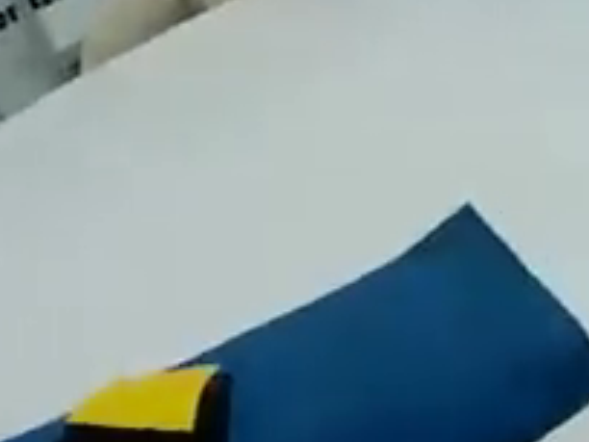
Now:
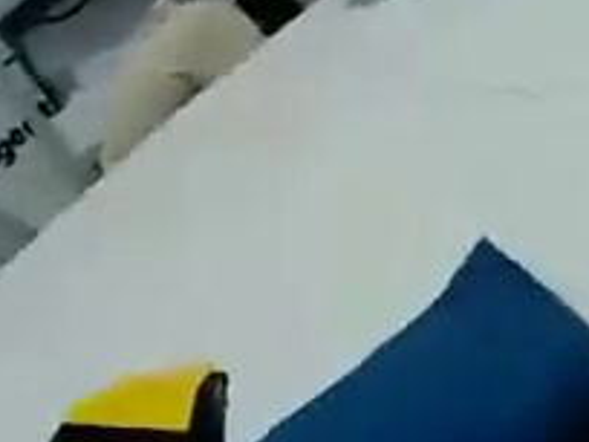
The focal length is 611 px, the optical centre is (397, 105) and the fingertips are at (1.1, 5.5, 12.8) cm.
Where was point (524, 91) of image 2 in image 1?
[524, 82]
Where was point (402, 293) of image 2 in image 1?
[379, 238]
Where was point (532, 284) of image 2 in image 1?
[512, 252]
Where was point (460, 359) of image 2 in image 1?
[432, 307]
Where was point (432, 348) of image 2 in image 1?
[405, 291]
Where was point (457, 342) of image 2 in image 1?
[431, 291]
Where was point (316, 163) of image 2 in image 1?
[306, 106]
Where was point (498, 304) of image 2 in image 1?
[474, 266]
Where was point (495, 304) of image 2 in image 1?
[471, 265]
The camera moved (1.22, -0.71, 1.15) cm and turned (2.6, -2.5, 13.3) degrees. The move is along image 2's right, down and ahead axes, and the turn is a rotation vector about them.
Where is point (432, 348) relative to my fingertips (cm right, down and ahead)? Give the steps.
Same point in image 1: (405, 291)
Lens distortion: significant, but it mostly cancels in the depth
With the camera's turn undone = (405, 291) rotated by (-2.6, 2.5, -13.3) degrees = (478, 312)
Parallax in x = 478 - 432 = 46 px
Pixels from centre = 478 - 397 = 81 px
Depth = (focal length * move right - pixels from centre * move ahead) / parallax = (611 * 1.22 - 81 * 1.15) / 46 = (745.42 - 93.15) / 46 = 652.27 / 46 = 14.2 cm
Right of the camera: about 0.9 cm
Down from the camera: about 6.0 cm
From the fingertips = (right, down, depth) - fingertips = (0.9, 6.0, 14.2) - (1.1, 5.5, 12.8) = (-0.2, 0.5, 1.4) cm
Between the fingers? maybe
